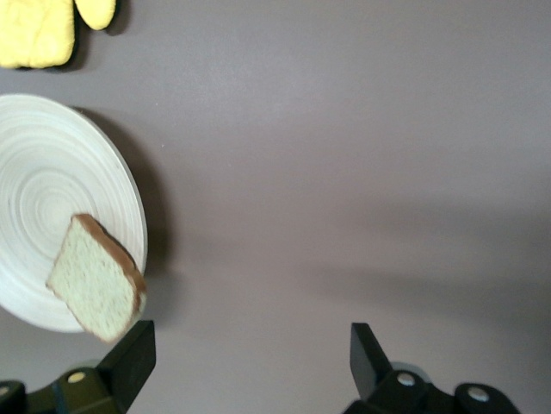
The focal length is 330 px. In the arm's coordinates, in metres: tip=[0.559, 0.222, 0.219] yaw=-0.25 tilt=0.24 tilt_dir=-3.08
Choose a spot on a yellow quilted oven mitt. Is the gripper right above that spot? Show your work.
Yellow quilted oven mitt: pixel (37, 28)
Where the gripper would land: (311, 224)
Error right in the image ≈ -0.313 m
Error up in the image ≈ 0.224 m
Image right, in the arm's axes = (cos(yaw), sin(yaw)) = (cos(-0.25), sin(-0.25)) = (0.969, -0.247)
Image up, in the arm's axes = (-sin(yaw), cos(yaw)) = (0.247, 0.969)
Move = error right · image right + error up · image up = -0.313 · (0.969, -0.247) + 0.224 · (0.247, 0.969) = (-0.248, 0.294) m
New position = tip + move = (0.559, 0.222) + (-0.248, 0.294) = (0.311, 0.516) m
Length of the move = √((-0.248)² + 0.294²) = 0.385 m
Lined up (within 0.02 m)? 0.385 ≥ 0.02, so no
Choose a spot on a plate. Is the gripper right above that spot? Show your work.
Plate: pixel (62, 168)
Where the gripper would land: (311, 224)
Error right in the image ≈ -0.311 m
Error up in the image ≈ 0.064 m
Image right, in the arm's axes = (cos(yaw), sin(yaw)) = (cos(-0.25), sin(-0.25)) = (0.969, -0.247)
Image up, in the arm's axes = (-sin(yaw), cos(yaw)) = (0.247, 0.969)
Move = error right · image right + error up · image up = -0.311 · (0.969, -0.247) + 0.064 · (0.247, 0.969) = (-0.286, 0.139) m
New position = tip + move = (0.559, 0.222) + (-0.286, 0.139) = (0.273, 0.361) m
Length of the move = √((-0.286)² + 0.139²) = 0.318 m
Lined up (within 0.02 m)? 0.318 ≥ 0.02, so no
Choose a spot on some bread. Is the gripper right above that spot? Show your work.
Bread: pixel (96, 278)
Where the gripper would land: (311, 224)
Error right in the image ≈ -0.260 m
Error up in the image ≈ -0.069 m
Image right, in the arm's axes = (cos(yaw), sin(yaw)) = (cos(-0.25), sin(-0.25)) = (0.969, -0.247)
Image up, in the arm's axes = (-sin(yaw), cos(yaw)) = (0.247, 0.969)
Move = error right · image right + error up · image up = -0.260 · (0.969, -0.247) + (-0.069) · (0.247, 0.969) = (-0.269, -0.003) m
New position = tip + move = (0.559, 0.222) + (-0.269, -0.003) = (0.290, 0.219) m
Length of the move = √((-0.269)² + (-0.003)²) = 0.269 m
Lined up (within 0.02 m)? 0.269 ≥ 0.02, so no
